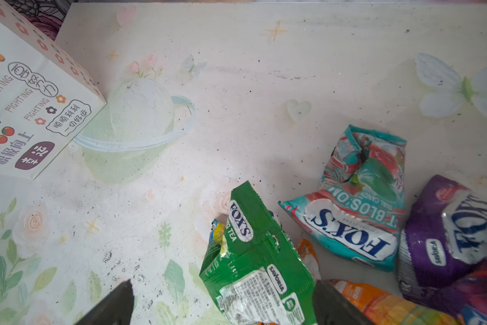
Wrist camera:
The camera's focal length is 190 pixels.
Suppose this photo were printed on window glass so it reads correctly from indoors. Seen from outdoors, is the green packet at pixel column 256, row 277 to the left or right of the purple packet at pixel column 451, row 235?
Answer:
right
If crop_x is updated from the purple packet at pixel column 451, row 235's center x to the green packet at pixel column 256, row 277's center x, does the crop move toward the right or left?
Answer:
left
